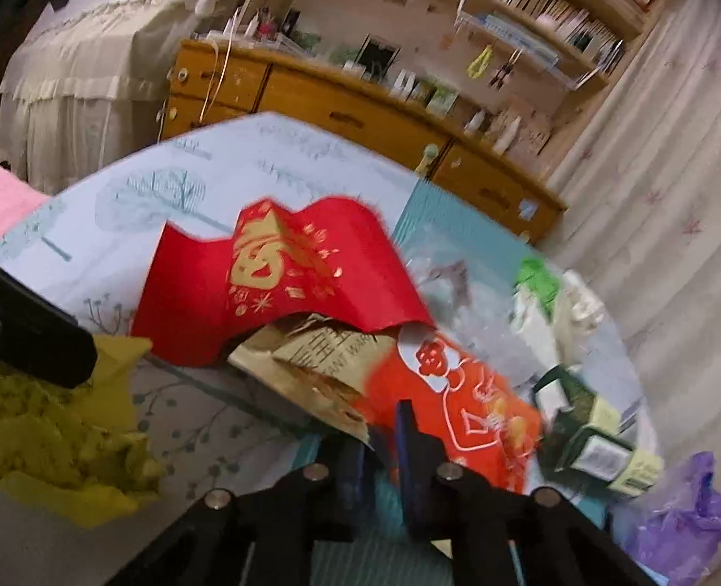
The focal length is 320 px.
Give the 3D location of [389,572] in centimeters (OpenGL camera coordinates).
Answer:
(1.0, -10.9, -9.0)

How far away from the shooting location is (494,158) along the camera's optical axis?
0.68 meters

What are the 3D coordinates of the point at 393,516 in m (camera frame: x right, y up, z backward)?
(0.013, -0.093, -0.109)

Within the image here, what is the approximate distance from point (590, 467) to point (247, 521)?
0.17 m

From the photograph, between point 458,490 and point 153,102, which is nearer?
point 458,490

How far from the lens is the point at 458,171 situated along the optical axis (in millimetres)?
719

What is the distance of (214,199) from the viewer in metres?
0.21

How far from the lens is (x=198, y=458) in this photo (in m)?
0.10

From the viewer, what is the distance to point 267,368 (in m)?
0.11

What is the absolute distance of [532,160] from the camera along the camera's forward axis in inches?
37.98

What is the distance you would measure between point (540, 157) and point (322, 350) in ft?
3.85

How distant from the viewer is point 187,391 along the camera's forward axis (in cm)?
11.5

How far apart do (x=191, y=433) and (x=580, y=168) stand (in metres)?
1.02

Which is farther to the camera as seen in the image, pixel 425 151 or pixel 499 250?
pixel 425 151

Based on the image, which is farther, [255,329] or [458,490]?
[255,329]

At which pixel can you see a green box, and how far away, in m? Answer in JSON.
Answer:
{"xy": [588, 437], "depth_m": 0.123}

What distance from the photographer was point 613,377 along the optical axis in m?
0.29

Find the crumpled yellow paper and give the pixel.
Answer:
(61, 431)

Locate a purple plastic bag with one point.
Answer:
(687, 520)
